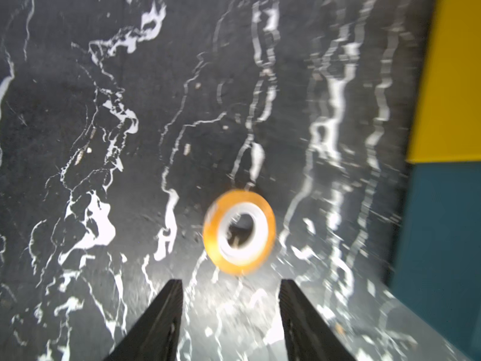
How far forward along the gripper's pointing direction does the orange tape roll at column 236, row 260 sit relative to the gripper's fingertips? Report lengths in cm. Roughly 4.5 centimetres.
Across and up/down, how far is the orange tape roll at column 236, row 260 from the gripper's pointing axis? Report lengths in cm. Go 0.2 centimetres right and 3.2 centimetres down.
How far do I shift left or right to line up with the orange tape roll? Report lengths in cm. 0.2 centimetres right, roughly.
